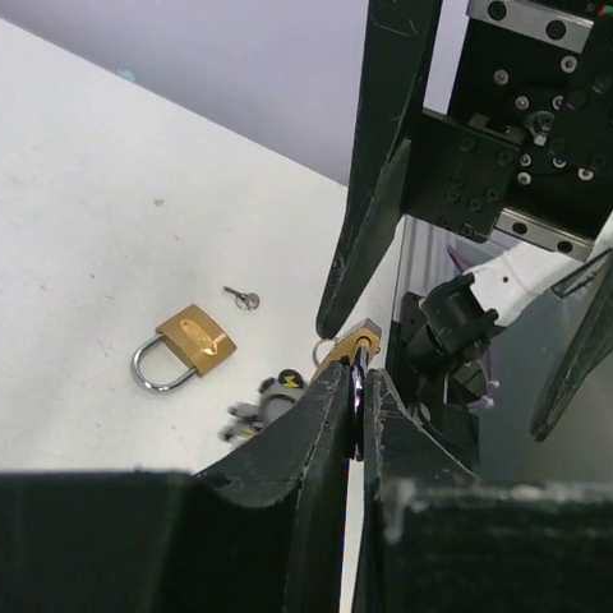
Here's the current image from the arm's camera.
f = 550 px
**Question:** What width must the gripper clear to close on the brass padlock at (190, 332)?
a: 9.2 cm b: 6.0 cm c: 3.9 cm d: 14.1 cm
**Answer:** b: 6.0 cm

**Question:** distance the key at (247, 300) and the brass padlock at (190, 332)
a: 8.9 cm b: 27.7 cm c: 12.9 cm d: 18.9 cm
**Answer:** a: 8.9 cm

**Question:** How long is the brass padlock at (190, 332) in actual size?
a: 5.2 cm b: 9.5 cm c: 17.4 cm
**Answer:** b: 9.5 cm

